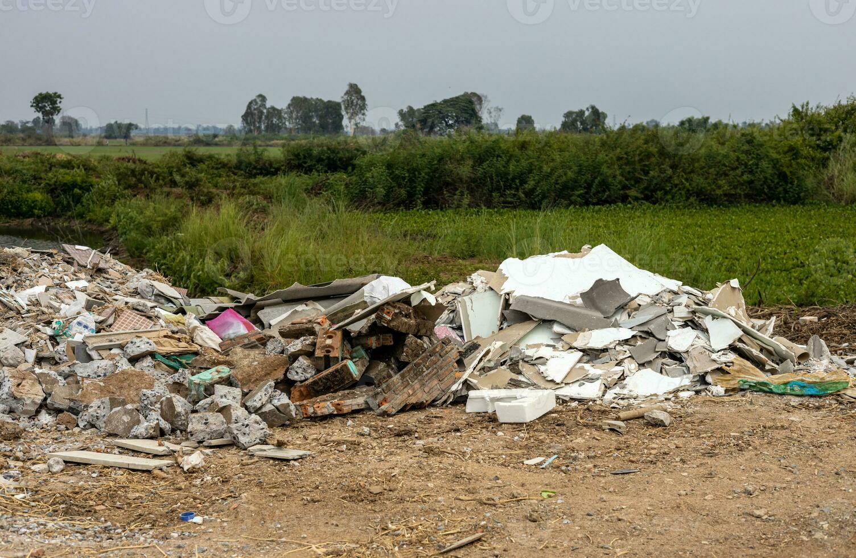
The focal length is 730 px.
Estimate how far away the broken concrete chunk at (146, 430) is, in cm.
489.5
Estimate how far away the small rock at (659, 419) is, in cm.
512.5
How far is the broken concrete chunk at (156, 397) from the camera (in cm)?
512.9
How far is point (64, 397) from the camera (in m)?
5.336
